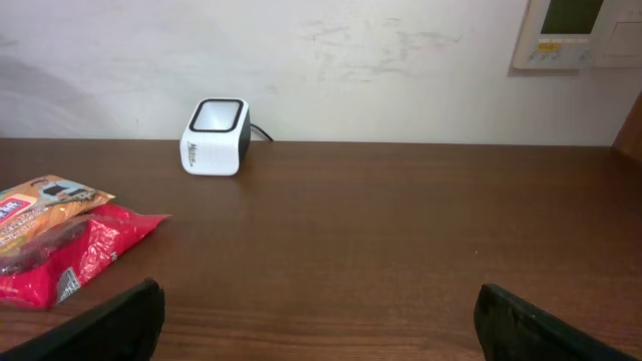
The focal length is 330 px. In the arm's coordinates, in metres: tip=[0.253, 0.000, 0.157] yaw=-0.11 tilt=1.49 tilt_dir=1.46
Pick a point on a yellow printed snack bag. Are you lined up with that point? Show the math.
Yellow printed snack bag: pixel (47, 200)
Going straight down, the gripper lands: below the picture
Offset right in the picture ~ -0.311 m
Offset up in the picture ~ 0.243 m
Picture right, in the arm's axes = (cos(yaw), sin(yaw)) = (cos(-0.11), sin(-0.11)) = (0.994, -0.110)
Picture up, in the arm's axes = (-sin(yaw), cos(yaw)) = (0.110, 0.994)
Move = offset right * picture right + offset up * picture up = -0.311 * (0.994, -0.110) + 0.243 * (0.110, 0.994) = (-0.282, 0.276) m
Target = tip + move = (0.253, 0.000) + (-0.282, 0.276) = (-0.029, 0.276) m
Length of the move = sqrt((-0.282)**2 + 0.276**2) = 0.395 m
Lined up (within 0.02 m)? 0.395 >= 0.02, so no
